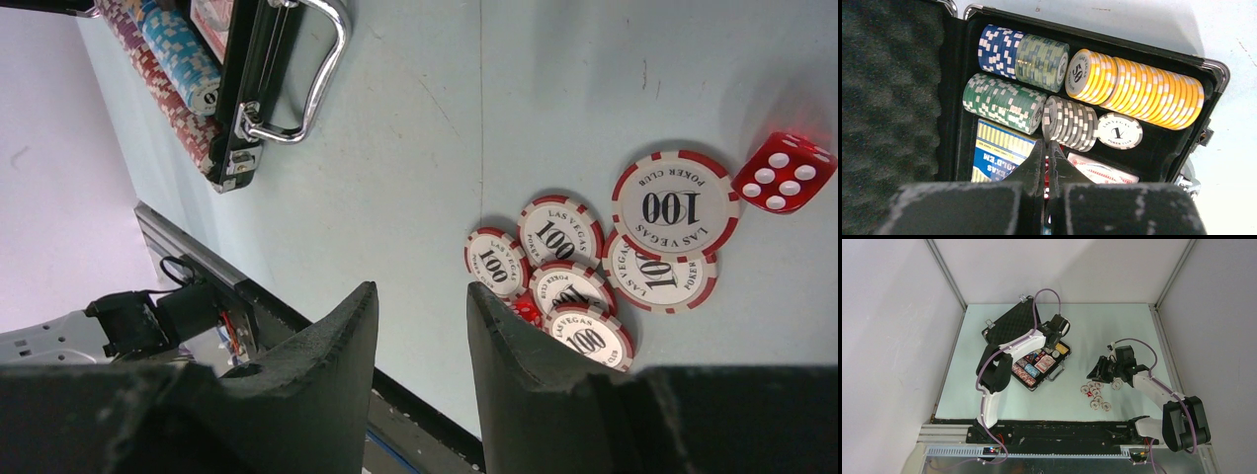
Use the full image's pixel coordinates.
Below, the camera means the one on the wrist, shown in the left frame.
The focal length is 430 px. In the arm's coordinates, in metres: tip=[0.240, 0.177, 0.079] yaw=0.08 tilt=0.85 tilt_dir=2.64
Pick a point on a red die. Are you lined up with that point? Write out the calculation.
Red die: pixel (786, 173)
Where the gripper would land, going straight down: (526, 227)
Error right in the picture ~ 0.083 m
Error up in the picture ~ 0.047 m
Picture right, in the arm's axes = (cos(yaw), sin(yaw)) = (cos(0.08), sin(0.08)) = (0.997, 0.080)
Picture up, in the arm's axes = (-sin(yaw), cos(yaw)) = (-0.080, 0.997)
Move = error right * picture right + error up * picture up = 0.083 * (0.997, 0.080) + 0.047 * (-0.080, 0.997) = (0.079, 0.053) m
New position = tip + move = (0.240, 0.177) + (0.079, 0.053) = (0.319, 0.230) m
Distance to move = sqrt(0.079**2 + 0.053**2) = 0.095 m
Lined up (within 0.02 m)? 0.095 >= 0.02, so no
